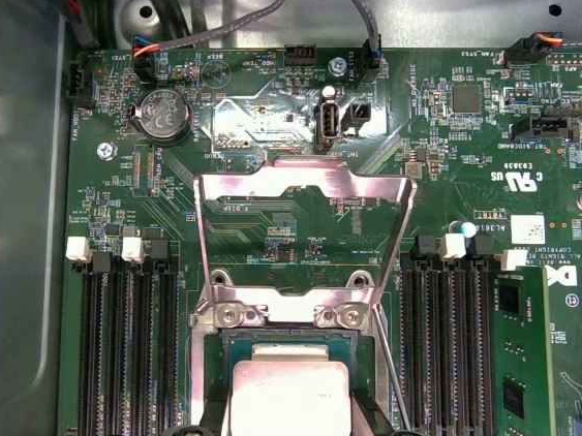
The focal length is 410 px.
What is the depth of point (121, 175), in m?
0.166
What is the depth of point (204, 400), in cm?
15.6
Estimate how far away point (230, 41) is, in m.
0.181
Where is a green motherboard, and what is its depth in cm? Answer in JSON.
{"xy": [448, 109], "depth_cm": 16.5}
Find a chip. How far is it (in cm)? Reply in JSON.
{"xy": [465, 94], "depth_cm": 16.5}
